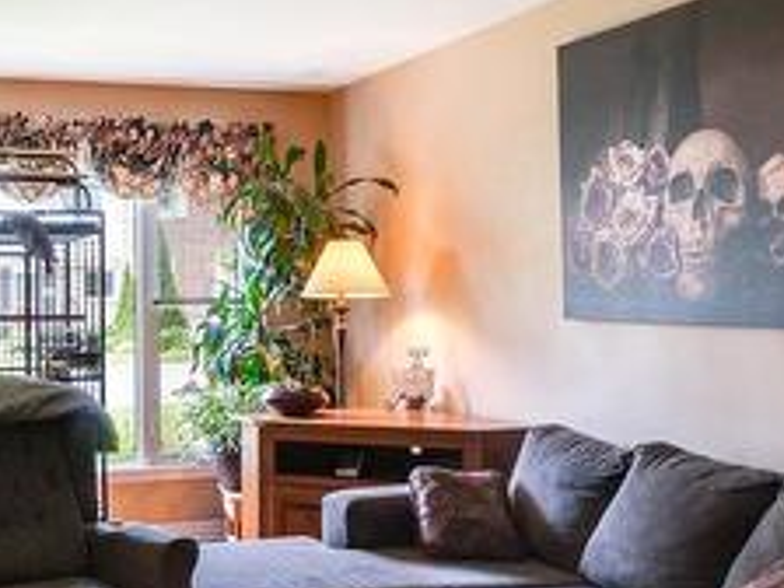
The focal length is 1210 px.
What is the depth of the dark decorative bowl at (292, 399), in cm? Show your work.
Opposite edges: (264, 397), (328, 401)
Physical size ~ 27.3 cm
Apparent size = sqrt((328 - 264)**2 + (401 - 397)**2) = 64 px
Distance from the camera = focal length * physical size / apparent size = 1210 * 27.3 / 64 = 516.1 cm
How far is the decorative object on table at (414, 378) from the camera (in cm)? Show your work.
Opposite edges: (418, 346), (413, 410)
Physical size ~ 28.5 cm
Apparent size = sqrt((418 - 413)**2 + (410 - 346)**2) = 64 px
Distance from the camera = focal length * physical size / apparent size = 1210 * 28.5 / 64 = 538.8 cm
